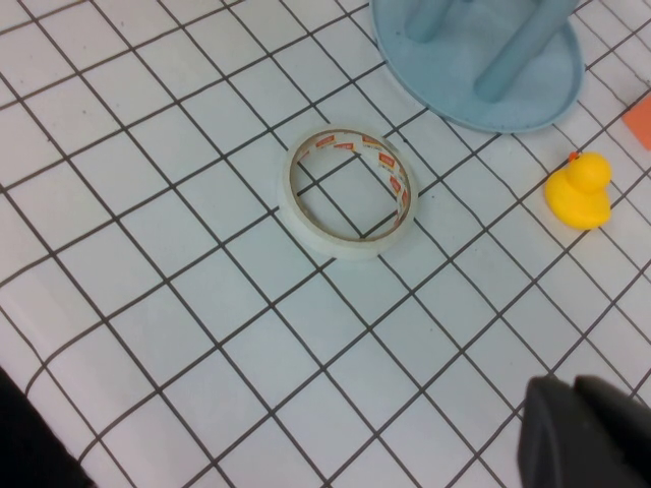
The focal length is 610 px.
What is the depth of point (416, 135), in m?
0.451
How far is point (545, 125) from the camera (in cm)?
47.5
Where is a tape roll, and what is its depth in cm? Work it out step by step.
Location: (333, 137)
Endpoints: (280, 175), (414, 212)
Span in the image = sqrt((414 - 280)^2 + (212 - 175)^2) = 139 px
Real span: about 9.0 cm
Depth = focal length * real span / span in the image = 610 * 9.0 / 139 = 39.5 cm
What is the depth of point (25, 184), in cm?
35.9
